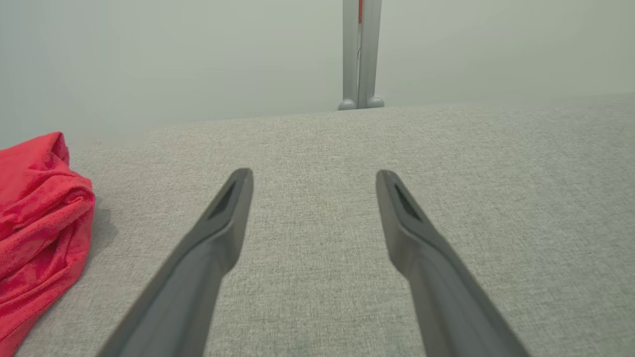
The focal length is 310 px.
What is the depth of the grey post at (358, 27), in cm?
62.0
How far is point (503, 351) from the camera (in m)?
0.053
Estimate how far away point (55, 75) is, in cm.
60.9
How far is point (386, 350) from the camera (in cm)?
15.0
